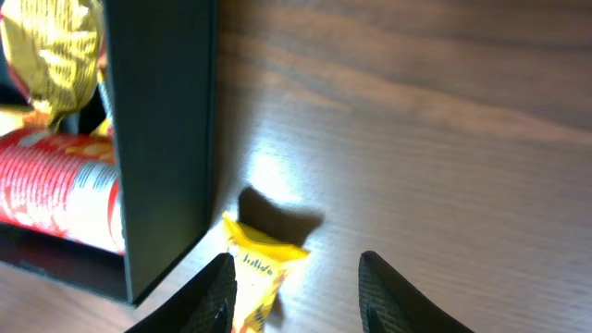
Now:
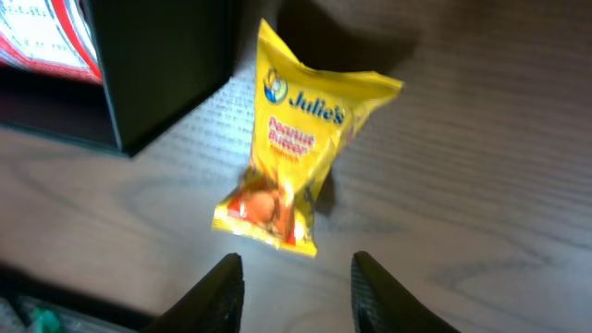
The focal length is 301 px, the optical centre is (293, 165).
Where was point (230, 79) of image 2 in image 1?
[208, 231]
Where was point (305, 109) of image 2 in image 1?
[249, 264]
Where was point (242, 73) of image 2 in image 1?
[216, 227]
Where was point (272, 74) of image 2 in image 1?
[231, 239]
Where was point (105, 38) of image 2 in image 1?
[133, 252]
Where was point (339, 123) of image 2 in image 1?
[271, 274]
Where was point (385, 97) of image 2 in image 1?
[298, 258]
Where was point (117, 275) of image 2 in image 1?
out of view
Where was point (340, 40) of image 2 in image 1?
[277, 214]
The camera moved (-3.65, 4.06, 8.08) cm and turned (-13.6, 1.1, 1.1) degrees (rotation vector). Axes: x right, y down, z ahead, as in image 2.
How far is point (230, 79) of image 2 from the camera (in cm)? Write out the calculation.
In image 1: (208, 231)
Lens distortion: small
Without the rotation = (208, 231) rotated by (13.6, -1.1, -1.1) degrees = (204, 160)
Disparity in y = 160 - 79 = 81 px
Pixels from centre = 160 - 165 = -5 px
Depth = (focal length · move down - pixels from centre · move ahead) / disparity = (301 · 4.06 - (-5) · 8.08) / 81 = (1222.06 - (-40.4)) / 81 = 1262.46 / 81 = 15.6 cm
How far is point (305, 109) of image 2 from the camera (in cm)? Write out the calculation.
In image 1: (249, 264)
Lens distortion: small
Without the rotation = (249, 264) rotated by (13.6, -1.1, -1.1) degrees = (246, 190)
Disparity in y = 190 - 109 = 81 px
Pixels from centre = 190 - 165 = 25 px
Depth = (focal length · move down - pixels from centre · move ahead) / disparity = (301 · 4.06 - 25 · 8.08) / 81 = (1222.06 - 202) / 81 = 1020.06 / 81 = 12.6 cm
